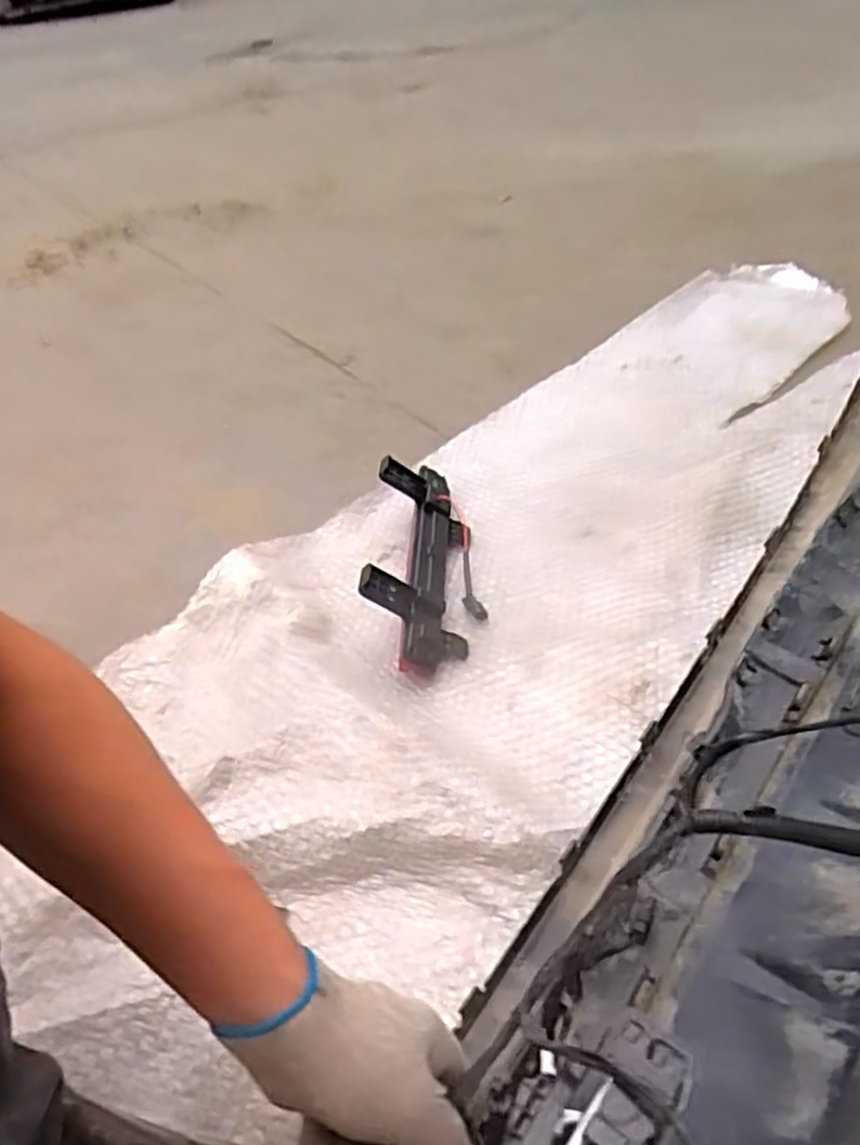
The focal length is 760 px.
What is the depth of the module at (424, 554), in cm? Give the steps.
Edge pixels: (385, 457), (431, 677)
Physical size ≈ 22.9 cm
Size in pixels = sqrt((431 - 385)^2 + (677 - 457)^2) = 225 px
Distance from the camera = focal length * physical size / size in pixels = 760 * 22.9 / 225 = 77.4 cm
